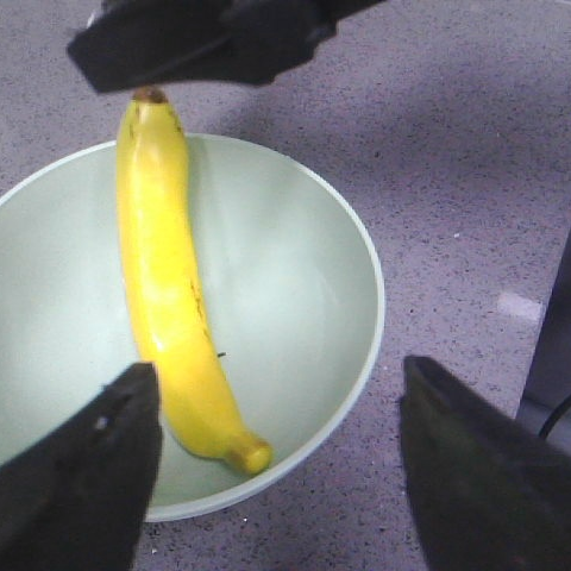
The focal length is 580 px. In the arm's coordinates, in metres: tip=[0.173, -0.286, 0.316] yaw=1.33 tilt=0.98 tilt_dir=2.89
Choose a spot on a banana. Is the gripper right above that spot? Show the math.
Banana: pixel (163, 288)
Spot straight below the gripper: below the image
Error right in the image ≈ -0.049 m
Error up in the image ≈ 0.115 m
Image right, in the arm's axes = (cos(yaw), sin(yaw)) = (cos(1.33), sin(1.33)) = (0.238, 0.971)
Image up, in the arm's axes = (-sin(yaw), cos(yaw)) = (-0.971, 0.238)
Move = error right × image right + error up × image up = -0.049 × (0.238, 0.971) + 0.115 × (-0.971, 0.238) = (-0.123, -0.020) m
New position = tip + move = (0.173, -0.286) + (-0.123, -0.020) = (0.050, -0.306) m
Distance to move = √((-0.123)² + (-0.020)²) = 0.125 m
Lined up (within 0.02 m)? 0.125 ≥ 0.02, so no
